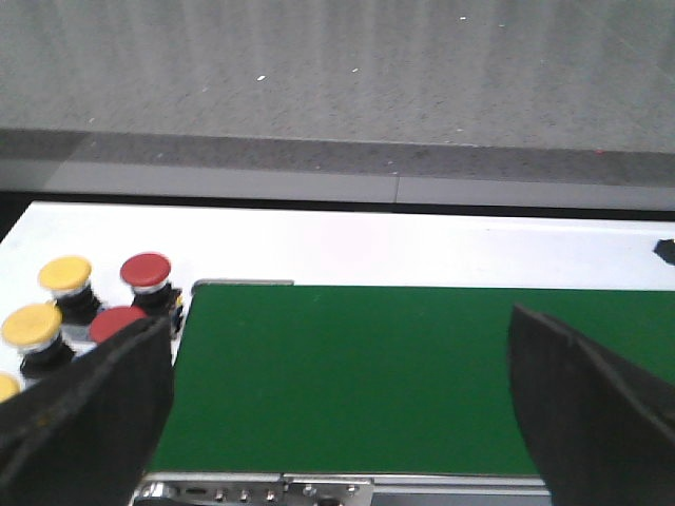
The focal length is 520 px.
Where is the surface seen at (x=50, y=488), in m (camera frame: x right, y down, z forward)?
(-0.037, 0.034, 0.067)

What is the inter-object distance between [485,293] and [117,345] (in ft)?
1.17

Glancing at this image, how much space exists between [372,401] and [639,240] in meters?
0.41

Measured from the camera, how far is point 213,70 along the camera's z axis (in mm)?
662

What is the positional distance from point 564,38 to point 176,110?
605mm

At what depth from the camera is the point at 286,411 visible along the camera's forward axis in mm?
325

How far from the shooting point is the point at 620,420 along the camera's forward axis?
0.07 metres

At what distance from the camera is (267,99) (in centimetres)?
60.4

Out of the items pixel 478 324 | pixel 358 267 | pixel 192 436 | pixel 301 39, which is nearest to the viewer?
pixel 192 436

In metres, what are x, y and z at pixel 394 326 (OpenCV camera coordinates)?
(0.042, 0.071, 0.382)

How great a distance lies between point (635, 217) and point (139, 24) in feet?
2.40

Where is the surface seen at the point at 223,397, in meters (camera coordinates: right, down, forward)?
(-0.073, 0.107, 0.330)

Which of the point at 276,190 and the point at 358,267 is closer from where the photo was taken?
the point at 358,267

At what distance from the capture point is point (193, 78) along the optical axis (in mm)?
639

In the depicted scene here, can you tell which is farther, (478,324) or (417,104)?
(417,104)

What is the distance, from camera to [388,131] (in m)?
0.56

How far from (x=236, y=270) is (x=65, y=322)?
6.13 inches

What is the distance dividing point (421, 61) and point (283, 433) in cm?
55.4

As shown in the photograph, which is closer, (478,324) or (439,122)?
(478,324)

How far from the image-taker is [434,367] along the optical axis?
0.36 metres

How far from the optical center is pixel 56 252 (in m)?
0.53

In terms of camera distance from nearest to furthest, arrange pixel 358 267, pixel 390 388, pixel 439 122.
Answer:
pixel 390 388 < pixel 358 267 < pixel 439 122

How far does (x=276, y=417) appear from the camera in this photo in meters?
0.32
